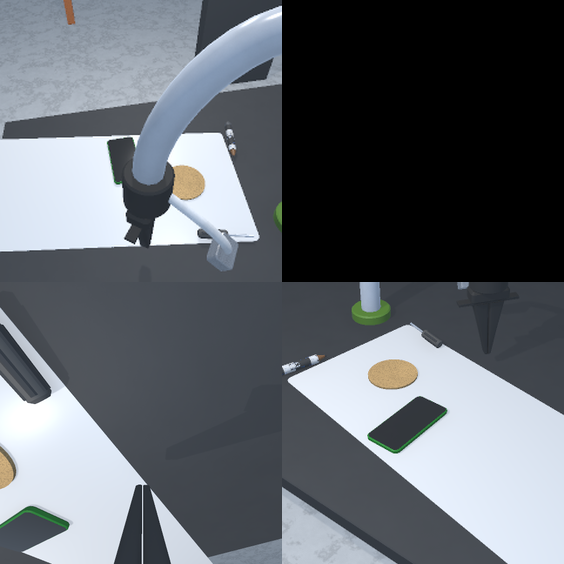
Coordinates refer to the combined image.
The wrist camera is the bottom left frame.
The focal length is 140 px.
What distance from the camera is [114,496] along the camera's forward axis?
18.6 centimetres

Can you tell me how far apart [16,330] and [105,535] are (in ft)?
0.990

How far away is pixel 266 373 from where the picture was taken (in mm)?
107

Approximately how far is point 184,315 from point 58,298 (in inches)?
3.08

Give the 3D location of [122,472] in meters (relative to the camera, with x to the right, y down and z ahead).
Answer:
(-0.021, 0.058, 0.162)

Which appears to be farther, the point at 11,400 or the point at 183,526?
the point at 183,526

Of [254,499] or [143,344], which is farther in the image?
[254,499]

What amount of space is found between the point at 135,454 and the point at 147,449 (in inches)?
0.60

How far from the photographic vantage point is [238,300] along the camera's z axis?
0.084 meters

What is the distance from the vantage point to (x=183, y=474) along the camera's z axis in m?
0.166

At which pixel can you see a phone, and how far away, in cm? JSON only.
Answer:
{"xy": [27, 529], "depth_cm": 21.4}

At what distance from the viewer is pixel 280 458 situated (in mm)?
154

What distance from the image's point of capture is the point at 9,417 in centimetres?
12.3

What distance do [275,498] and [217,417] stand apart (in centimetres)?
17.2

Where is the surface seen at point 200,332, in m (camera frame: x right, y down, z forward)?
(0.040, -0.061, 0.092)

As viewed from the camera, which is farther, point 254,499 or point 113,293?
point 254,499

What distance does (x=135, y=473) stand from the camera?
16.3 cm

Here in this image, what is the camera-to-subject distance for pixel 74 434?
0.133 meters
